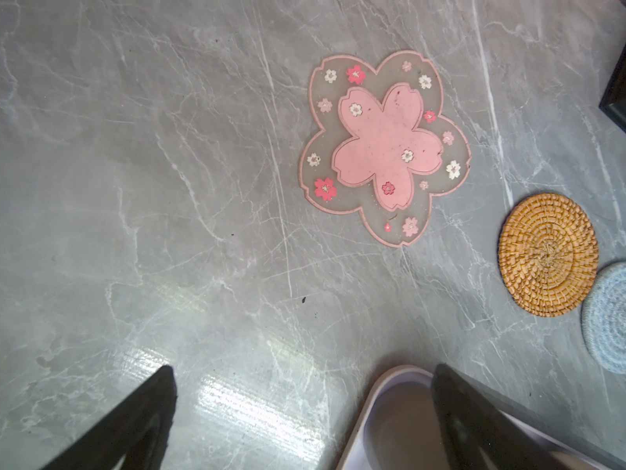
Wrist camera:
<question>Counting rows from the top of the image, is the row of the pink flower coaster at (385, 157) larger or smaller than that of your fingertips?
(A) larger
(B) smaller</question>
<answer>(B)</answer>
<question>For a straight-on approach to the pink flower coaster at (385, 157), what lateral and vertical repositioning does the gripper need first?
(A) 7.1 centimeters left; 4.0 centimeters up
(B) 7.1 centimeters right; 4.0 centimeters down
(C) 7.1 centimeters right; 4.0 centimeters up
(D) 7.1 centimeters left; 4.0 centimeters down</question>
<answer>(C)</answer>
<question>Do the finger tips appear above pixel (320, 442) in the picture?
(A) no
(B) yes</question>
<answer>(B)</answer>
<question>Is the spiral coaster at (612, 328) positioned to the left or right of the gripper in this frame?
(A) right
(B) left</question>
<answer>(A)</answer>
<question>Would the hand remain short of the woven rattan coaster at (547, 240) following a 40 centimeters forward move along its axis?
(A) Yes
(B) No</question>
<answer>(B)</answer>
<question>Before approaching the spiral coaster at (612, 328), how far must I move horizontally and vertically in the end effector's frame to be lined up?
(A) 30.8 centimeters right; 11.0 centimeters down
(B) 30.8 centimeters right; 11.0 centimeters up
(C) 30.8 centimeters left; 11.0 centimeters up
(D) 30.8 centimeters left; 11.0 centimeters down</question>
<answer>(A)</answer>
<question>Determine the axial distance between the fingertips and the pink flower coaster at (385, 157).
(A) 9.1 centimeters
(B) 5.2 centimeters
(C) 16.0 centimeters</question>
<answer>(C)</answer>
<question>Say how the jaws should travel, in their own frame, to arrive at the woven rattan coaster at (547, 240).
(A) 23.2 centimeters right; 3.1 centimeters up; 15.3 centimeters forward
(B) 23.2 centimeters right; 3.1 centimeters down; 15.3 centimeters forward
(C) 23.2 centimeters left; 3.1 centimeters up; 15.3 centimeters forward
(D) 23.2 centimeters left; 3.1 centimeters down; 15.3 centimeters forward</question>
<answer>(B)</answer>
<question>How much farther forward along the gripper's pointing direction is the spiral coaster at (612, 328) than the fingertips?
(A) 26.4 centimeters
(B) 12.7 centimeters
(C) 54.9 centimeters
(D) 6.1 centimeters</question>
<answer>(B)</answer>
